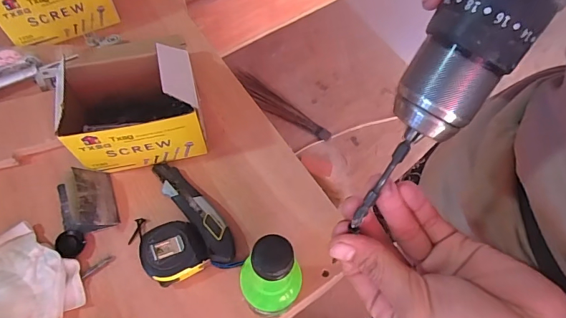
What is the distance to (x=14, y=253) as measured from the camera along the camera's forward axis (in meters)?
0.468

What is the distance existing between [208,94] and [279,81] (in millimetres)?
1010

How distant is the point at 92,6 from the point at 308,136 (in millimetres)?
945

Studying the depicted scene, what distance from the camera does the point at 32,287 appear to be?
17.72 inches

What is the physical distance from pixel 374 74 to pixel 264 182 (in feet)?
3.896

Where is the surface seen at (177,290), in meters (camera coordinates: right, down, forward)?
(-0.119, 0.149, 0.461)

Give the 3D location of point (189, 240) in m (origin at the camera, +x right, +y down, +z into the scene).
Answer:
(-0.105, 0.091, 0.458)

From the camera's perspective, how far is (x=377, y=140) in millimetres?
1468

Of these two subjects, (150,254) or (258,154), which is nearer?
(150,254)

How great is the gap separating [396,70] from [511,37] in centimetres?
148.5

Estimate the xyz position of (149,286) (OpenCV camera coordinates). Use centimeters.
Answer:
(-15.2, 14.5, 46.4)

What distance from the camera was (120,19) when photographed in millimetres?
628

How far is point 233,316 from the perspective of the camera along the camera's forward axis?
45.2 cm

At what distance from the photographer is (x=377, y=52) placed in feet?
5.462

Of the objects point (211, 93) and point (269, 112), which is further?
point (269, 112)

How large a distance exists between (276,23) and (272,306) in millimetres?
668

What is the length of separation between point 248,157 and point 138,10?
318mm

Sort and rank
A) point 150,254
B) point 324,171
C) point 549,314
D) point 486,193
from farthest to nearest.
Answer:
point 324,171
point 150,254
point 486,193
point 549,314

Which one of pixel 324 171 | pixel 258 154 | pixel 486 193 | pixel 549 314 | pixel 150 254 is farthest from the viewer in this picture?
pixel 324 171

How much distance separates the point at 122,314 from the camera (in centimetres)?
45.0

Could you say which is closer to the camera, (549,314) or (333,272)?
(549,314)

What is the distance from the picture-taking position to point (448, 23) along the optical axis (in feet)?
0.635

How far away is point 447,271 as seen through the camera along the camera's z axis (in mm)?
257
